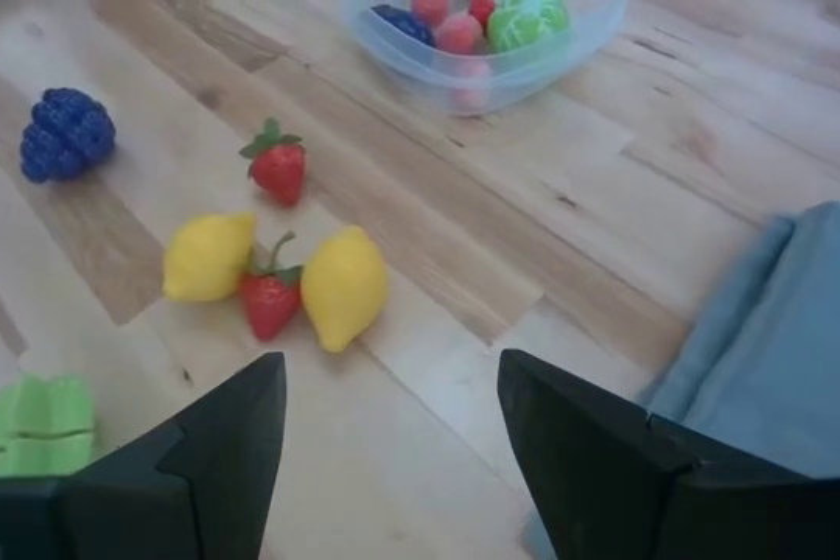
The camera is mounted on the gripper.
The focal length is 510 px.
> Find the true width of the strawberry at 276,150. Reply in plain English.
Edge to edge, the strawberry at 276,150 spans 1.4 in.
